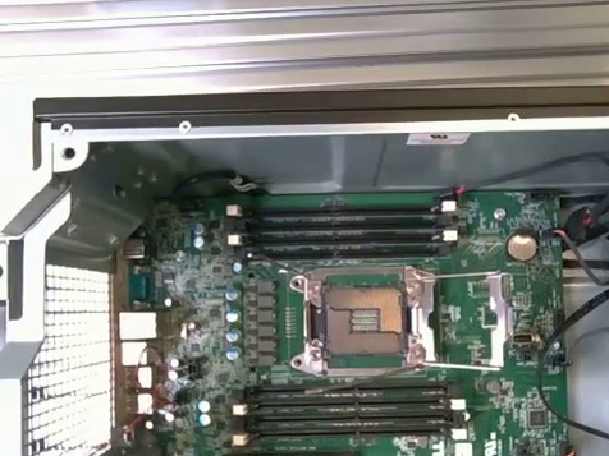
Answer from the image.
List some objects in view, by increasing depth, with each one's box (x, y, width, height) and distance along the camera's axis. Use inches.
- black RAM slot: [244, 392, 200, 15]; 13.9 in
- black RAM slot: [249, 404, 200, 18]; 13.9 in
- black RAM slot: [247, 379, 203, 16]; 14.0 in
- black RAM slot: [244, 207, 197, 17]; 14.1 in
- black RAM slot: [249, 244, 203, 17]; 14.1 in

